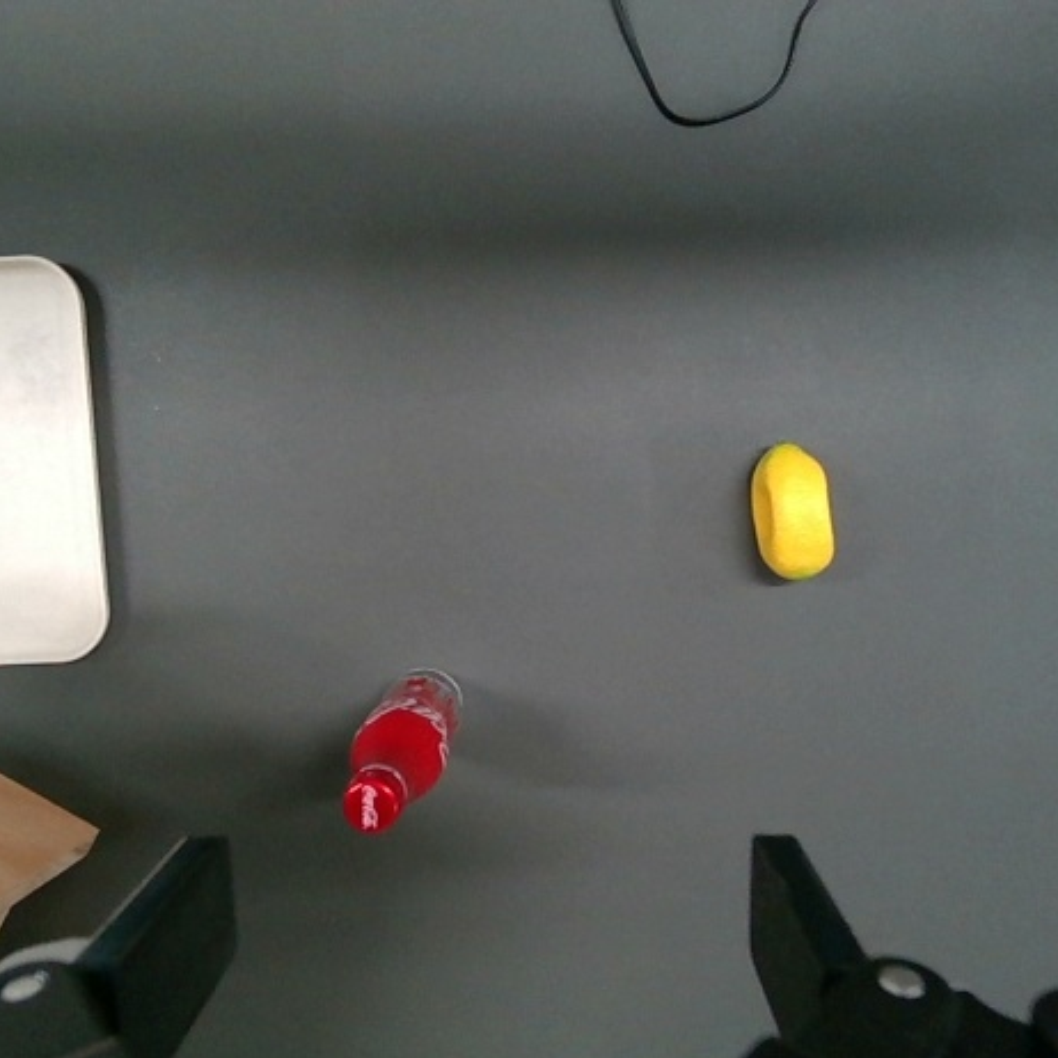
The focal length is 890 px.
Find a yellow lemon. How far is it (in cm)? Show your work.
Pixel: (788, 482)
Edges: (783, 442), (798, 577)
Apparent span = √((798 - 783)² + (577 - 442)²) = 136 px
Physical span ≈ 8.5 cm
Depth = focal length · physical span / apparent span = 890 · 8.5 / 136 = 55.6 cm
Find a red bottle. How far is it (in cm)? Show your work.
Pixel: (401, 743)
Edges: (362, 725), (438, 776)
Apparent span = √((438 - 362)² + (776 - 725)²) = 92 px
Physical span ≈ 5.0 cm
Depth = focal length · physical span / apparent span = 890 · 5.0 / 92 = 48.4 cm
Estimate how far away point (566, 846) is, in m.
0.610
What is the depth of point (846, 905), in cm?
61.2
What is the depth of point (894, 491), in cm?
58.8
